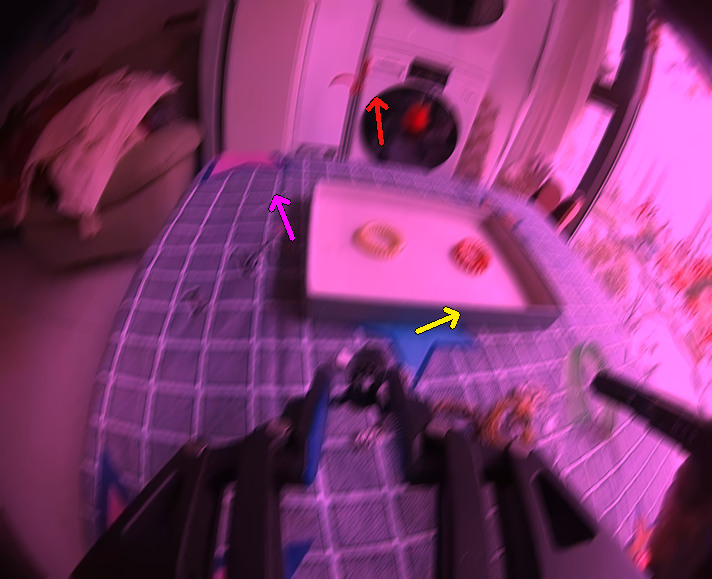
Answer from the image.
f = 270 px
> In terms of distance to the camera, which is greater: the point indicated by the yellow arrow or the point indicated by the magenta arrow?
point indicated by the magenta arrow
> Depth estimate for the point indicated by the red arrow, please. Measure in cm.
100.1
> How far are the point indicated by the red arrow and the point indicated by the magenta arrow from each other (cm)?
104.1
